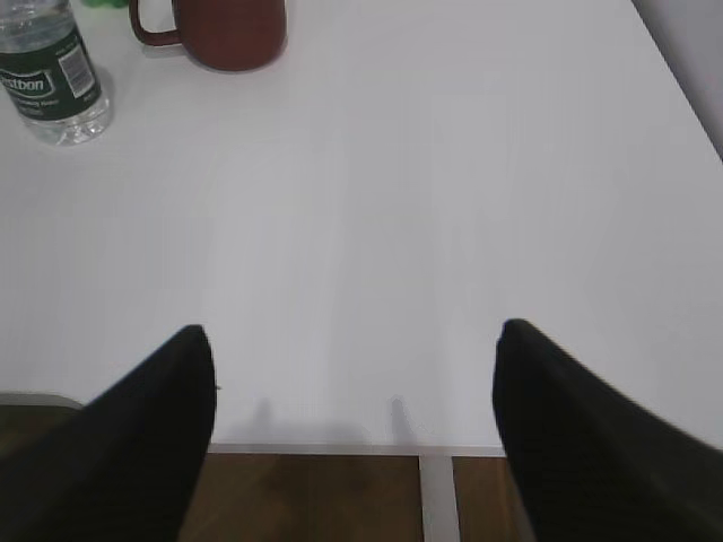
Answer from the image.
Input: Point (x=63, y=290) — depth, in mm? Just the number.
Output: 364
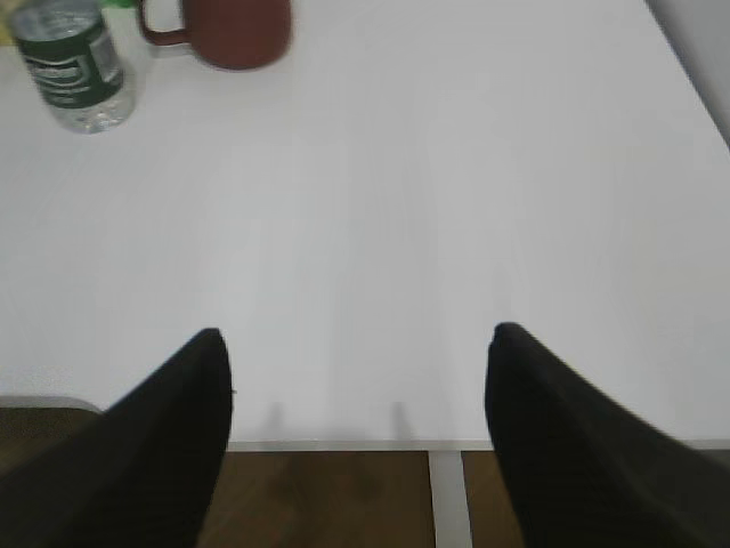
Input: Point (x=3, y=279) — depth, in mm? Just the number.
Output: 372
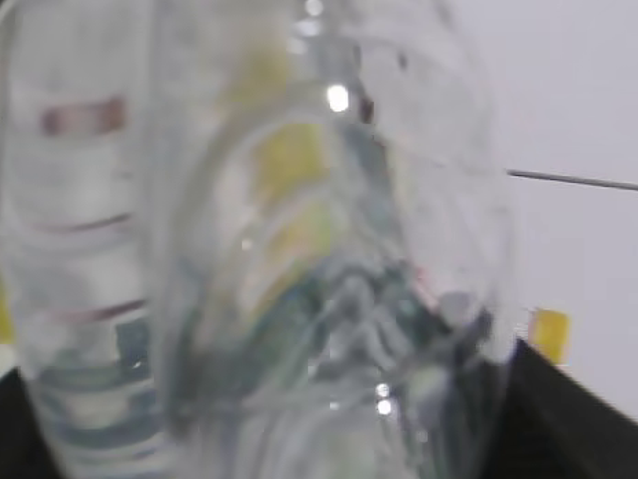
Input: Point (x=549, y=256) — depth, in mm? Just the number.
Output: 468
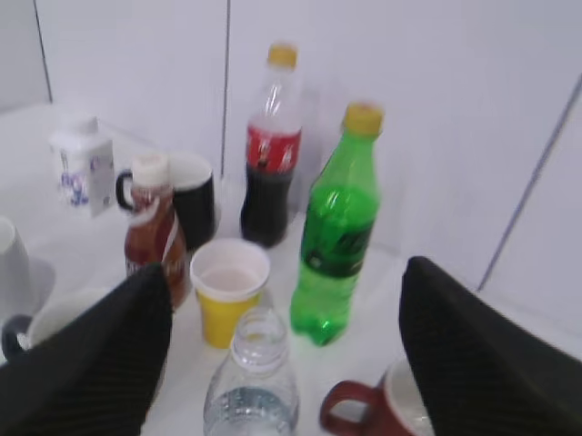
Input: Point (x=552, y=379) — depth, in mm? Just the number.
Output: 68
